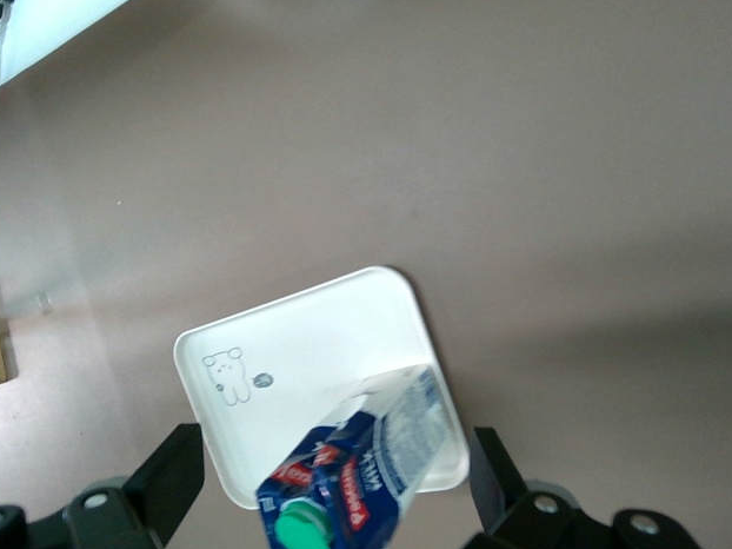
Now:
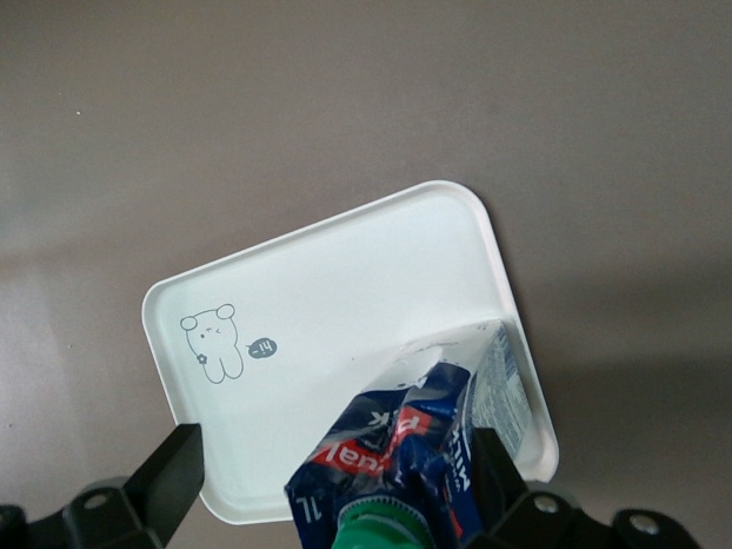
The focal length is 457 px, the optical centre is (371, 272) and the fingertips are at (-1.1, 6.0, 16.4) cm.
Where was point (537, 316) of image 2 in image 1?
[452, 362]
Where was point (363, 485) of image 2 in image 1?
[296, 491]
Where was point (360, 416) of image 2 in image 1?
[308, 445]
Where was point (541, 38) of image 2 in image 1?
[447, 163]
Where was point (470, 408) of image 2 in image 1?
[384, 436]
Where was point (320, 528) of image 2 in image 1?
[274, 516]
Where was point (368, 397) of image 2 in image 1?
[317, 431]
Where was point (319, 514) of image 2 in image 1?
[274, 506]
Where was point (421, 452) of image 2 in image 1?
[324, 474]
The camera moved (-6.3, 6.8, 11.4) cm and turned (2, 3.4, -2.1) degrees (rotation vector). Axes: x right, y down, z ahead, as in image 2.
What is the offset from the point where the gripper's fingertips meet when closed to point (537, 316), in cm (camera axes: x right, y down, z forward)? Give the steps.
In image 1: (452, 362)
Lens distortion: small
With the camera's turn undone = (452, 362) rotated by (-2, -3.4, 2.1) degrees = (421, 380)
Disparity in x = 421 - 537 = -116 px
Pixels from centre = 421 - 371 = 50 px
Depth = (focal length * move right - pixels from centre * move ahead) / disparity = (457 * (-6.3) - 50 * 11.4) / (-116) = (-2879.1 - 570) / (-116) = -3449.1 / (-116) = 29.7 cm
Right of the camera = (x - centre x) * depth / focal length = (537 - 371) * 29.7 / 457 = 10.8 cm
Down from the camera = (y - centre y) * depth / focal length = (316 - 272) * 29.7 / 457 = 2.9 cm
From the fingertips = (right, down, depth) - fingertips = (10.8, 2.9, 29.7) - (-1.1, 6.0, 16.4) = (11.9, -3.1, 13.3) cm
Between the fingers? no
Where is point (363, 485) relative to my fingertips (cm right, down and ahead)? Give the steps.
In image 1: (296, 491)
Lens distortion: small
With the camera's turn undone = (296, 491) rotated by (-2, -3.4, 2.1) degrees = (258, 510)
Disparity in x = 258 - 363 = -105 px
Pixels from centre = 258 - 371 = -113 px
Depth = (focal length * move right - pixels from centre * move ahead) / disparity = (457 * (-6.3) - (-113) * 11.4) / (-105) = (-2879.1 - (-1288.2)) / (-105) = -1590.9 / (-105) = 15.2 cm
Right of the camera = (x - centre x) * depth / focal length = (363 - 371) * 15.2 / 457 = -0.3 cm
Down from the camera = (y - centre y) * depth / focal length = (485 - 272) * 15.2 / 457 = 7.1 cm
From the fingertips = (right, down, depth) - fingertips = (-0.3, 7.1, 15.2) - (-1.1, 6.0, 16.4) = (0.8, 1.1, -1.2) cm
Between the fingers? yes
